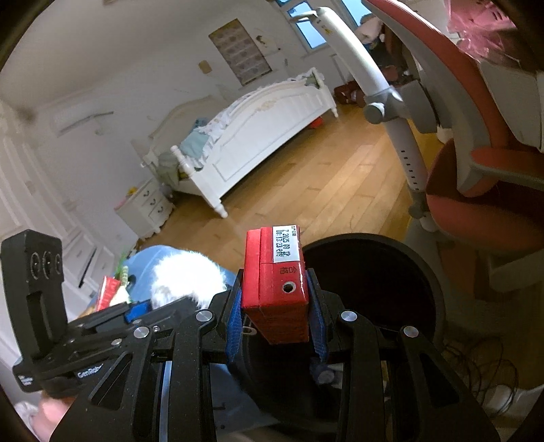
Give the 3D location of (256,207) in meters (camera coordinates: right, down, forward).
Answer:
(-0.117, -0.142, 1.532)

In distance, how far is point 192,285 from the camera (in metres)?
0.14

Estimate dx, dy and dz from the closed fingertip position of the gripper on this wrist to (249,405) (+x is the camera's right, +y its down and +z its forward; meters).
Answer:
(-0.027, 0.164, 0.043)

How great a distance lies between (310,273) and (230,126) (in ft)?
5.62

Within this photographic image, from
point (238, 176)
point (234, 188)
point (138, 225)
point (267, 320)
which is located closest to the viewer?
point (267, 320)

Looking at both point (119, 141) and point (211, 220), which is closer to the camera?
point (211, 220)

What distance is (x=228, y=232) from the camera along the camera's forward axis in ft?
4.88

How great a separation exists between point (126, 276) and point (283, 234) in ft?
1.08

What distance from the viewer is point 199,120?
306.7cm

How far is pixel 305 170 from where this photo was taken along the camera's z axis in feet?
5.22

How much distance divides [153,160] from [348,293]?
3504mm

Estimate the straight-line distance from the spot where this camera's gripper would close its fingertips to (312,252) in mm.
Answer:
219

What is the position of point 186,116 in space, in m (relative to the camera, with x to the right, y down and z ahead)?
(-1.503, -1.937, 3.079)

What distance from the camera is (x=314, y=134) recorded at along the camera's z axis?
7.027 ft

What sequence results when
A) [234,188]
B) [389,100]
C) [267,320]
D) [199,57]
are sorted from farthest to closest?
[199,57] > [234,188] > [389,100] > [267,320]

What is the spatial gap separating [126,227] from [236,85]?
3196 mm

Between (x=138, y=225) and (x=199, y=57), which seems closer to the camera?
(x=138, y=225)

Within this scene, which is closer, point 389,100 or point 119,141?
point 389,100

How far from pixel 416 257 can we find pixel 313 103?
7.768 ft

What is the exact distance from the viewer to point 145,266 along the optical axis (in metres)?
0.35

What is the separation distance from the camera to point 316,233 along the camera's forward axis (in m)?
1.03

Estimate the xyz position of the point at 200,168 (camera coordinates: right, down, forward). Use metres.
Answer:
(-0.546, -0.442, 1.483)

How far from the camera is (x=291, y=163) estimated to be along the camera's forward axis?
183.4 centimetres

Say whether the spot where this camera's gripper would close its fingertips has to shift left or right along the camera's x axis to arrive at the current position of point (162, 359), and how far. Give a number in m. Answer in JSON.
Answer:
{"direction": "left", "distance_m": 0.042}

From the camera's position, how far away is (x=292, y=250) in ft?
0.36

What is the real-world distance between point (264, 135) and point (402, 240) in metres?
1.50

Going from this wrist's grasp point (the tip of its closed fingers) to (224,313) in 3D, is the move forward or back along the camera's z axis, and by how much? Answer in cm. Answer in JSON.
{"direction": "back", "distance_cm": 4.9}
